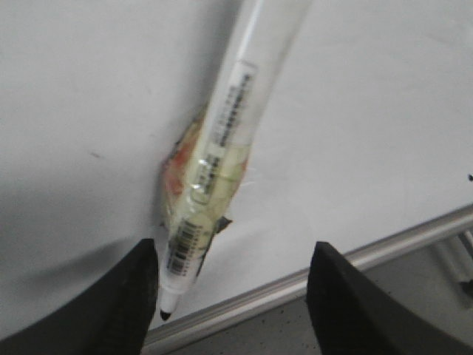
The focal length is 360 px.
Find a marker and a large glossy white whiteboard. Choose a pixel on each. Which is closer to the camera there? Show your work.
Marker: pixel (204, 170), depth ≈ 11.0 cm
Large glossy white whiteboard: pixel (362, 155), depth ≈ 16.4 cm
Depths: 11.0 < 16.4
Answer: marker
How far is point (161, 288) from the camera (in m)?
0.15
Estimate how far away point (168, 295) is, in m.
0.14
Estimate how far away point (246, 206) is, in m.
0.16
